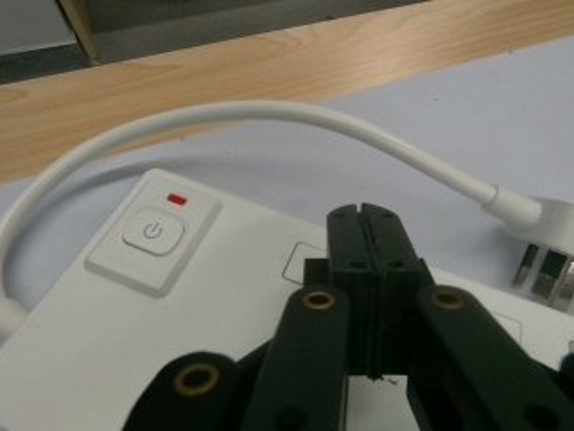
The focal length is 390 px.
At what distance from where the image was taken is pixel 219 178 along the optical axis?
0.176 metres

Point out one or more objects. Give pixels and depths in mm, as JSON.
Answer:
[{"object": "plug", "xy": [571, 237], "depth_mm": 119}, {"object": "white power strip", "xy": [119, 324], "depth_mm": 116}]

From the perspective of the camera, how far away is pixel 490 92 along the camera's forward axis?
0.674ft

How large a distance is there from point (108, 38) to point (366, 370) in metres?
1.493

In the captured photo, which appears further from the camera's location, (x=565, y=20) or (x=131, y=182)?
(x=565, y=20)

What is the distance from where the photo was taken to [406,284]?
74mm

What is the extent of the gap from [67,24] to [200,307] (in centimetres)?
136.3

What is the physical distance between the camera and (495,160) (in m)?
0.179

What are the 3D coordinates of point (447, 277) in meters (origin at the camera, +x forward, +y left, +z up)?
(0.107, -0.045, -0.018)

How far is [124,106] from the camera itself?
9.14 inches

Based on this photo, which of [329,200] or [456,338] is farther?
[329,200]

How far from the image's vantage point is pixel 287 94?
238 mm

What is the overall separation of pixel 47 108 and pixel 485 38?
0.953 ft

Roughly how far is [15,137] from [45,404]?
16.8cm

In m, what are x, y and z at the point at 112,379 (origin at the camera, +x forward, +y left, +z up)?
(0.108, 0.046, -0.044)

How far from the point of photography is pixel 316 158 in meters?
0.182

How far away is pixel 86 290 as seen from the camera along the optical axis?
121mm

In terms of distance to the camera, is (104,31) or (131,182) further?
(104,31)
